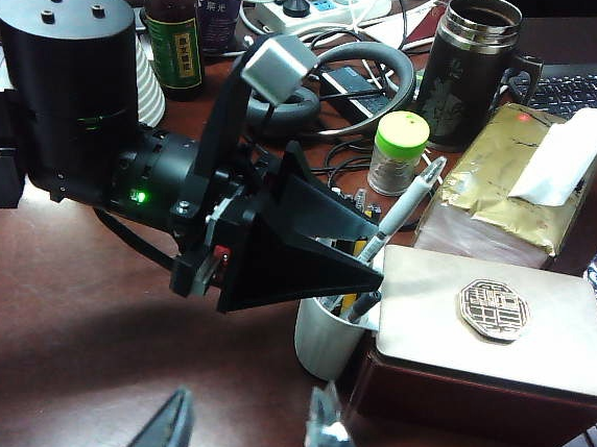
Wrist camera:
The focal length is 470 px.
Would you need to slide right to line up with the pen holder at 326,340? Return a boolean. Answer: True
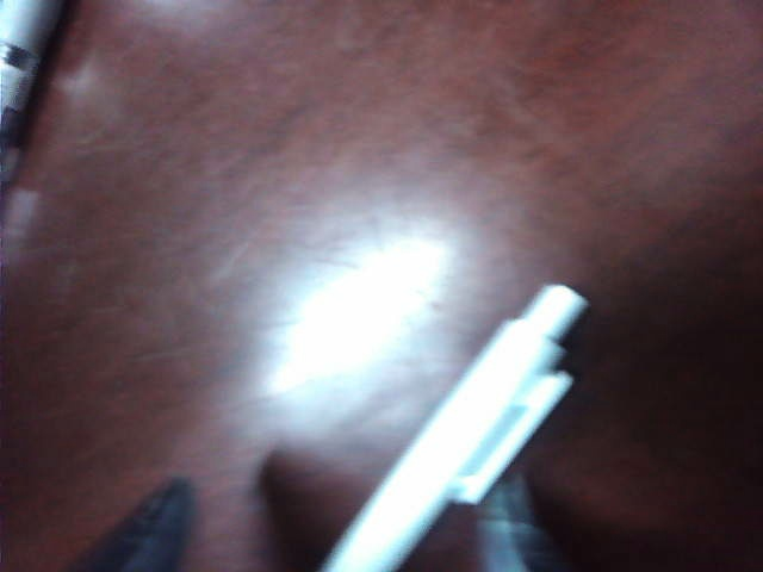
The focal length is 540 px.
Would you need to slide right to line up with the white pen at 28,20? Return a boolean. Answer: False
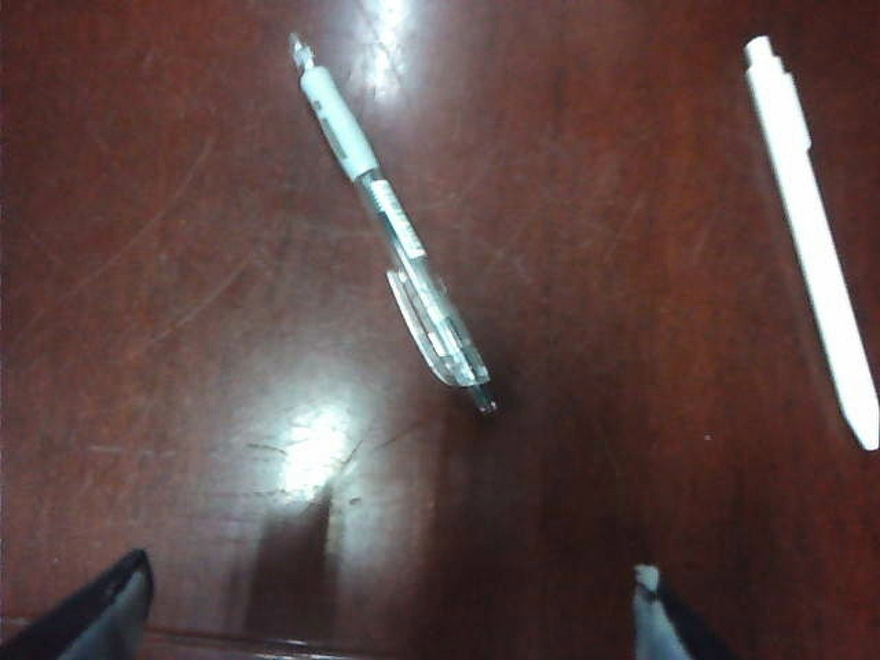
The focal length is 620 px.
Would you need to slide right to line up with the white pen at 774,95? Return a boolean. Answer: True
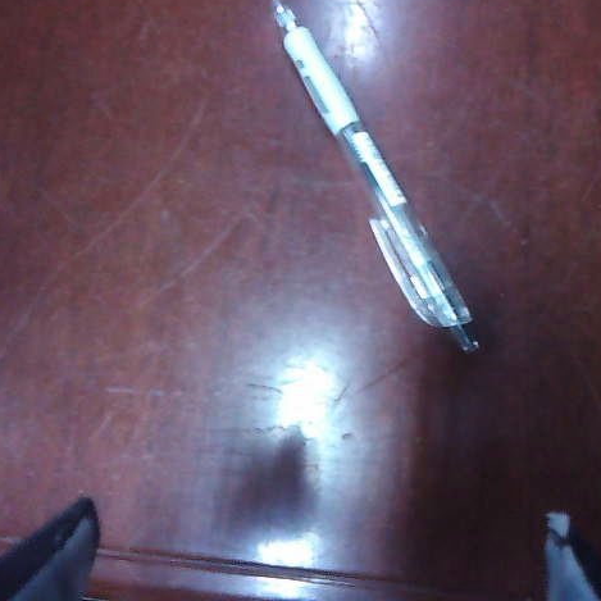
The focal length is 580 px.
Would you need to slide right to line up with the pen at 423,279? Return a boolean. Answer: True
